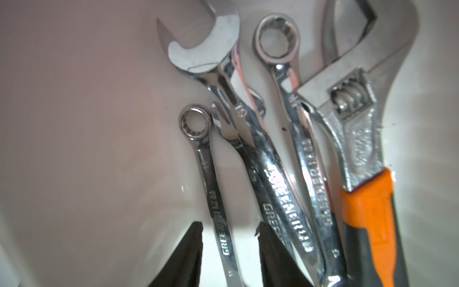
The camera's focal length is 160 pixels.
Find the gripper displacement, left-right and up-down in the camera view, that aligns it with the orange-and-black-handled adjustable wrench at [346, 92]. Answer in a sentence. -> Relative to where the gripper currently aims, the orange-and-black-handled adjustable wrench at [346, 92] lies 5.2 cm right and 7.4 cm up.
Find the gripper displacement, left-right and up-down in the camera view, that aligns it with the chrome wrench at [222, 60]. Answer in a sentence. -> Relative to where the gripper currently aims, the chrome wrench at [222, 60] lies 0.4 cm left and 8.6 cm up.
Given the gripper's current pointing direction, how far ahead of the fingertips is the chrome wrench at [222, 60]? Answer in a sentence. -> The approach-axis offset between the TCP and the chrome wrench at [222, 60] is 2.5 cm.
